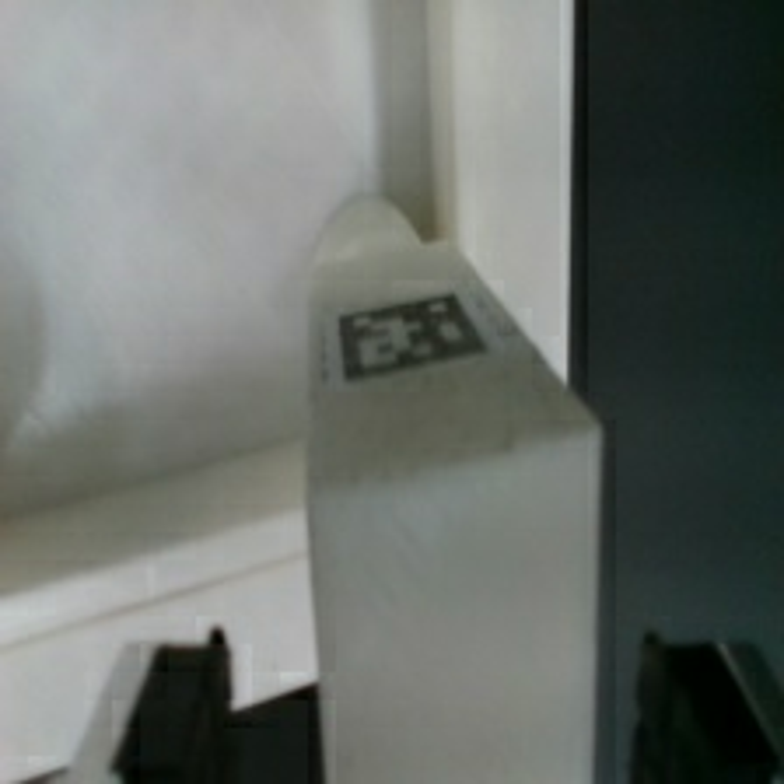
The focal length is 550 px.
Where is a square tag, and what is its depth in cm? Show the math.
Location: (404, 337)
Endpoints: (340, 349), (470, 321)
Size in pixels = sqrt((470 - 340)^2 + (349 - 321)^2) = 133 px
Actual size ≈ 2.1 cm
Depth = focal length * actual size / size in pixels = 550 * 2.1 / 133 = 8.7 cm
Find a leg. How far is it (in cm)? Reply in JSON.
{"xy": [449, 526], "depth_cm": 6.1}
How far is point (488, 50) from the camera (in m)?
0.117
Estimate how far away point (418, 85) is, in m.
0.141
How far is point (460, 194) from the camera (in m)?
0.122
